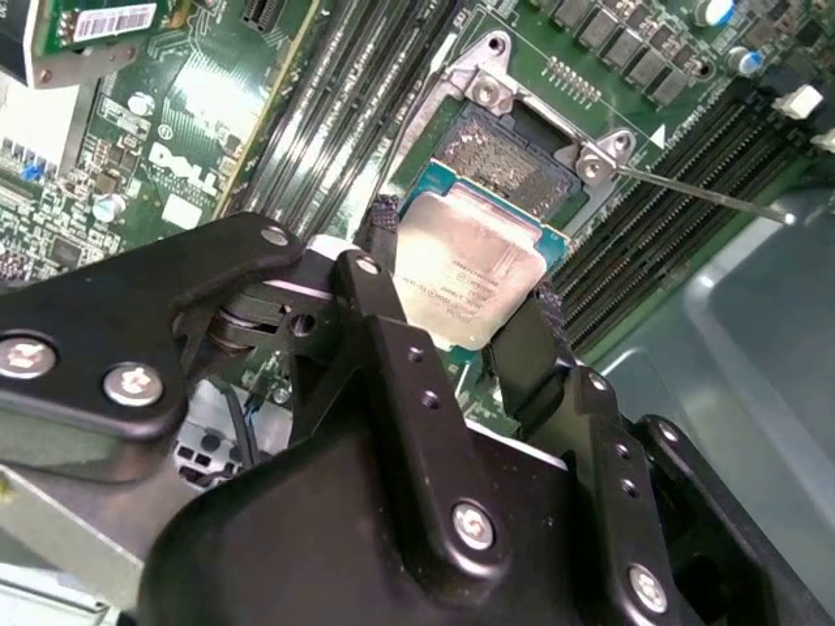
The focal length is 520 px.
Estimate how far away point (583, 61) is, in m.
0.168
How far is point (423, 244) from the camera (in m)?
0.140
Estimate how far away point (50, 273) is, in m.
0.221
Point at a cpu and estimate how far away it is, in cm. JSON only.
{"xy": [476, 260], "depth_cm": 14.2}
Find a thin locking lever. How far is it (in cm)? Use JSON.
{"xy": [703, 193], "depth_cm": 14.2}
